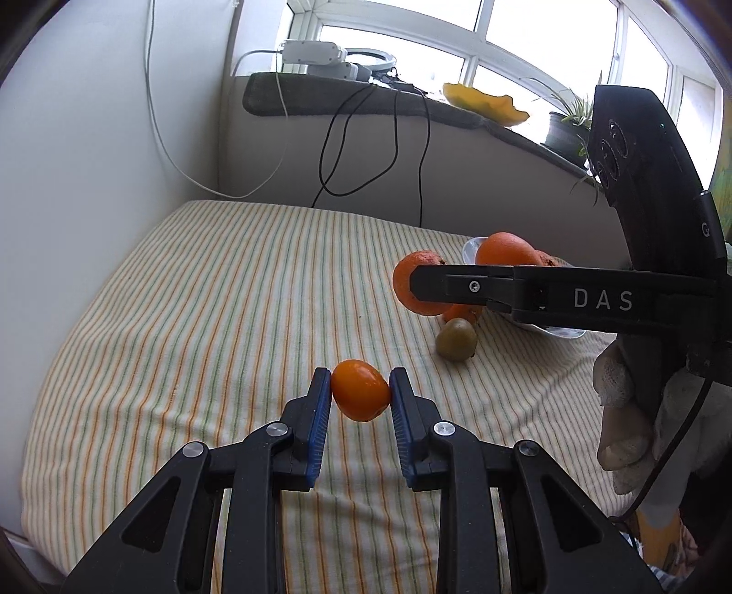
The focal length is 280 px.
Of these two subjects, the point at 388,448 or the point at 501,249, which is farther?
the point at 501,249

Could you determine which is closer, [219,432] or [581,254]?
[219,432]

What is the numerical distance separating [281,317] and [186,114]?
0.34 m

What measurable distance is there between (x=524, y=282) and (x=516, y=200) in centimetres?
55.9

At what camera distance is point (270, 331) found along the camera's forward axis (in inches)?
7.91

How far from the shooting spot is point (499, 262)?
9.20 inches

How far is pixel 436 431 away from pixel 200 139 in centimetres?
48.4

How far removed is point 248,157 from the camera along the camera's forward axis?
1.399 feet

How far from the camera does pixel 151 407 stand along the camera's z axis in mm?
130

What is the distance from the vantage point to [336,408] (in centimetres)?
16.6

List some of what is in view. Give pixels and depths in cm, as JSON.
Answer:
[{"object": "greenish fruit", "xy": [456, 339], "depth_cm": 20.4}, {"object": "small smooth orange kumquat", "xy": [360, 389], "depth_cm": 11.0}, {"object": "striped cloth", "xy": [220, 320], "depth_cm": 19.8}, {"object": "yellow dish", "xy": [485, 103], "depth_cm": 38.9}, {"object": "ledge", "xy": [370, 103], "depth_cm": 38.0}]

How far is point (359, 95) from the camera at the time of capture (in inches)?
14.68

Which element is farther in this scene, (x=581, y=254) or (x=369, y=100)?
(x=581, y=254)

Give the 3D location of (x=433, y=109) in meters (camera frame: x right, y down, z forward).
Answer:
(0.127, -0.338, 0.391)

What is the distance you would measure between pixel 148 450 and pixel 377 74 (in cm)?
85.9

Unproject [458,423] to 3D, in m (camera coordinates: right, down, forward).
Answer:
(0.066, 0.082, 0.171)

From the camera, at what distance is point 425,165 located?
0.46 meters

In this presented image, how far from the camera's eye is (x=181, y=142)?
11.29 inches
